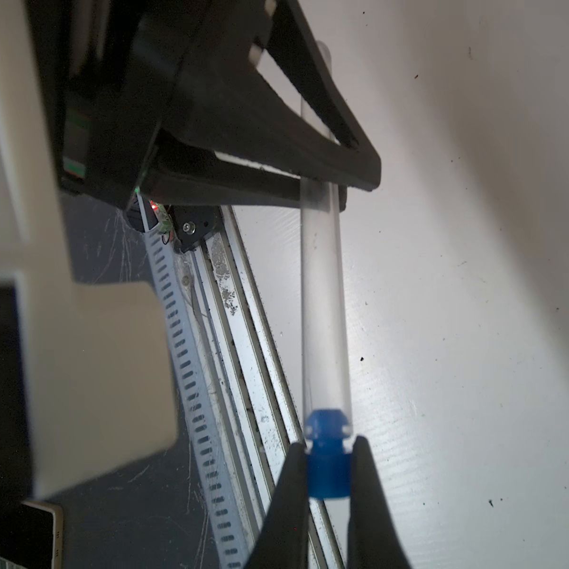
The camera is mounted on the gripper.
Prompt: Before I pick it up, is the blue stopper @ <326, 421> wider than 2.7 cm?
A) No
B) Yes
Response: A

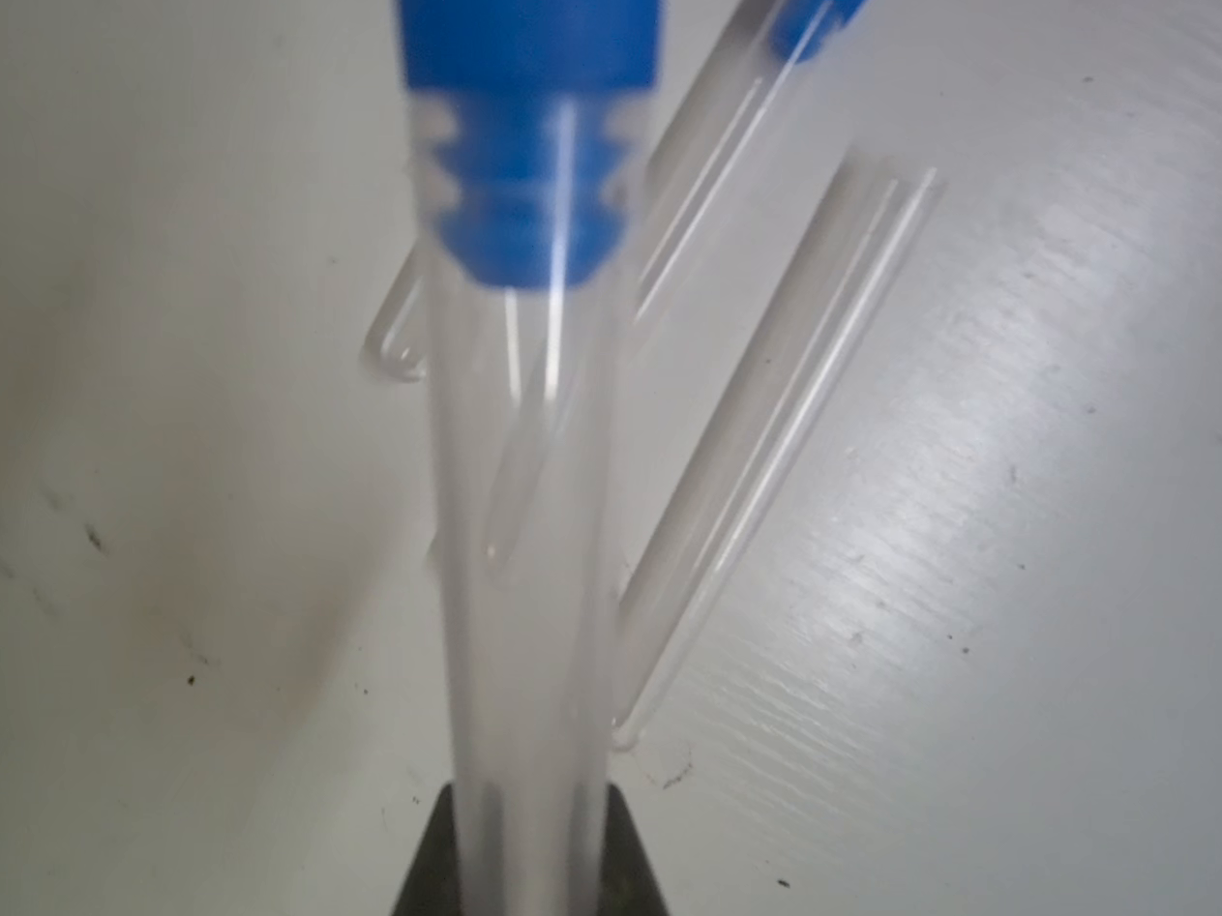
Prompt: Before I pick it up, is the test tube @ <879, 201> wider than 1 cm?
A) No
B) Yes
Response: B

